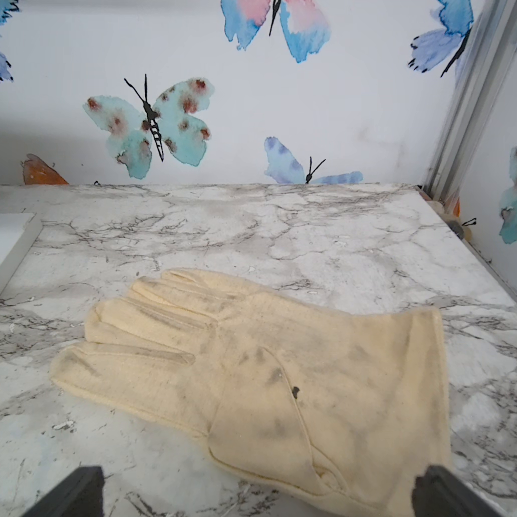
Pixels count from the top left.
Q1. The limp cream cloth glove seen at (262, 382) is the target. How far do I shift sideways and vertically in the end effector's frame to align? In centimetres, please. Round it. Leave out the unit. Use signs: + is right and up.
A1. (1, -5)

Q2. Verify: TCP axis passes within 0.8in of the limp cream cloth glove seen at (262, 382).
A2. no

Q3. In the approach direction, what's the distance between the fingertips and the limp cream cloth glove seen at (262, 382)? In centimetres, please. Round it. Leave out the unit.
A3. 10

